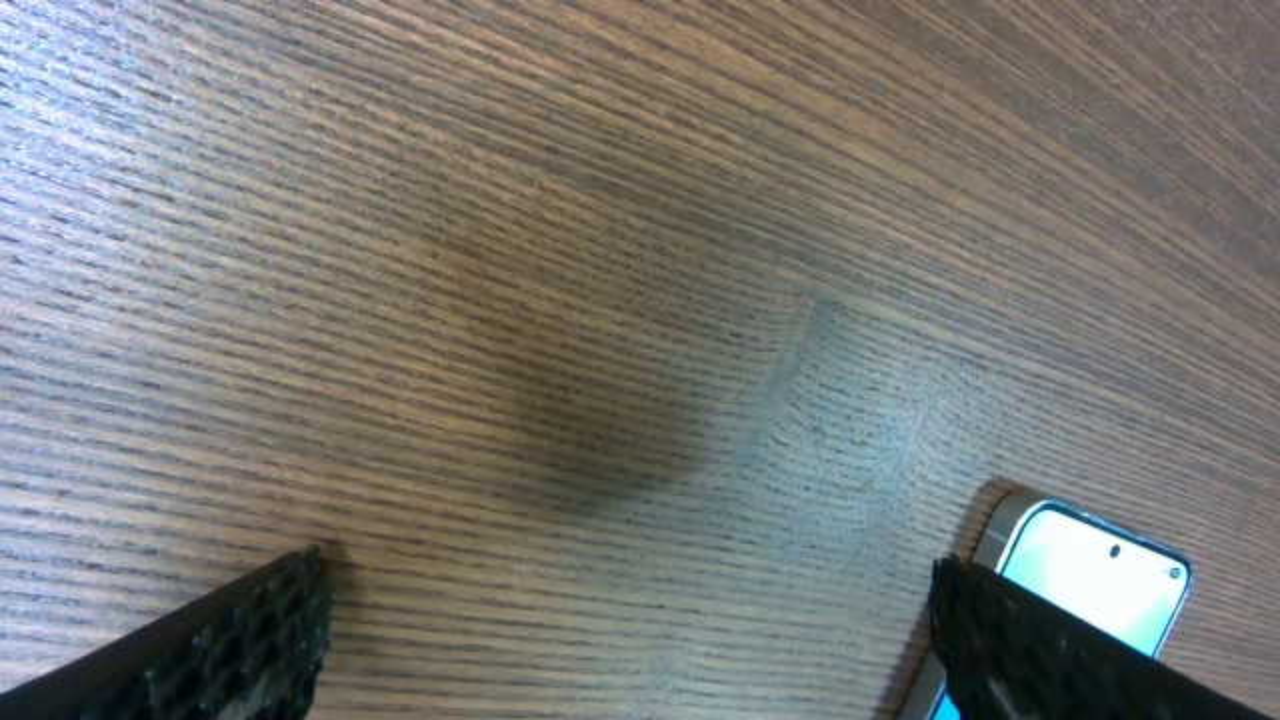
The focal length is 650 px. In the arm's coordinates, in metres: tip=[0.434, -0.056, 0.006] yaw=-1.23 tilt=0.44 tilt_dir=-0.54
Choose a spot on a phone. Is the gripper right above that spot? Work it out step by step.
Phone: pixel (1095, 569)
Going straight down, the gripper lands at: (595, 532)
Gap right in the picture ≈ 0.124 m
Gap up in the picture ≈ -0.026 m
Picture right, in the arm's axes = (cos(yaw), sin(yaw)) = (cos(-1.23), sin(-1.23)) = (0.334, -0.942)
Picture up, in the arm's axes = (-sin(yaw), cos(yaw)) = (0.942, 0.334)
Move = gap right · picture right + gap up · picture up = 0.124 · (0.334, -0.942) + (-0.026) · (0.942, 0.334) = (0.017, -0.125) m
Target = tip + move = (0.434, -0.056) + (0.017, -0.125) = (0.451, -0.181) m
Length of the move = √(0.017² + (-0.125)²) = 0.126 m
Lined up (within 0.02 m)? 0.126 ≥ 0.02, so no
